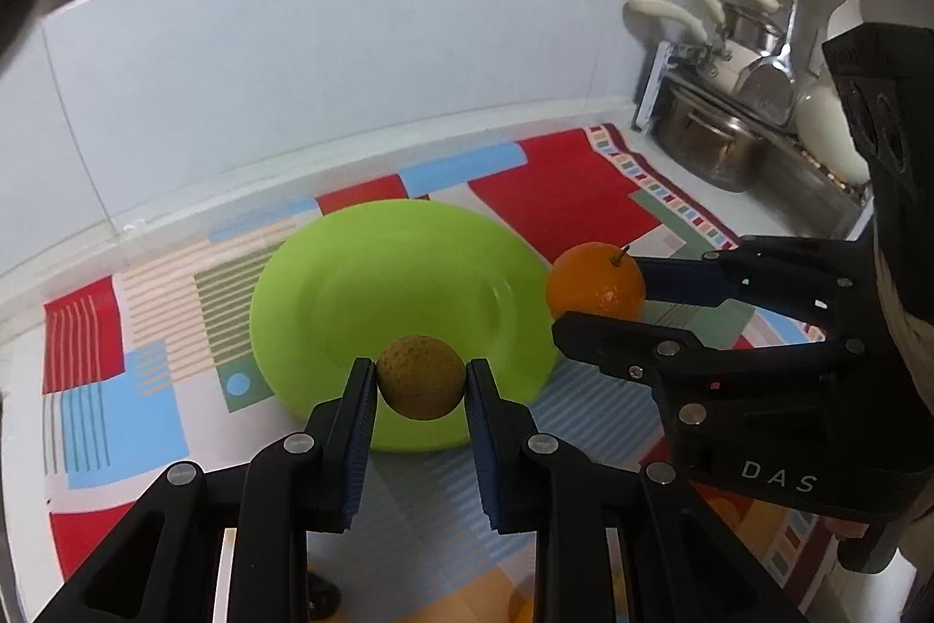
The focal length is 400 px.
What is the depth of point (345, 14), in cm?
26.5
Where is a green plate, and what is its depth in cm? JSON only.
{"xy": [361, 284], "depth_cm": 29.6}
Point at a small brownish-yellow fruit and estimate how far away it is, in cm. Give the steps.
Position in the image: (419, 377)
Opposite edges: (376, 378), (465, 378)
Size in pixels = 465 - 376 = 89 px
Physical size: about 2.5 cm
Depth = focal length * physical size / size in pixels = 400 * 2.5 / 89 = 11.2 cm
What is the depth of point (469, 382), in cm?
10.7
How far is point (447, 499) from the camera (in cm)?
19.4
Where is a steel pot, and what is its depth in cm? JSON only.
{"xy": [711, 145], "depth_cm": 42.9}
